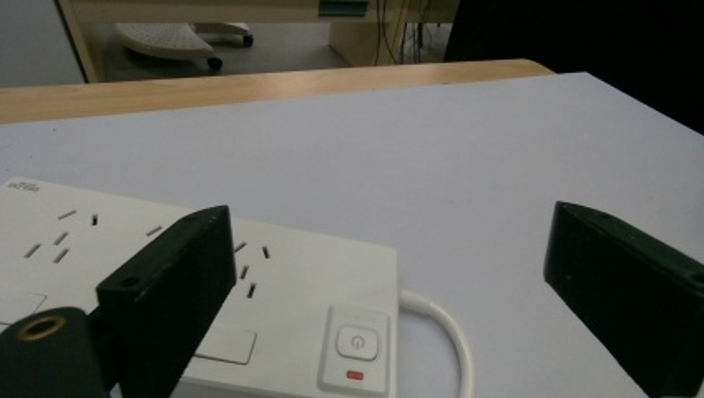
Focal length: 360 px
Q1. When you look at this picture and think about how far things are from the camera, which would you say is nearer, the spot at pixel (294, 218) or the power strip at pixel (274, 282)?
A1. power strip at pixel (274, 282)

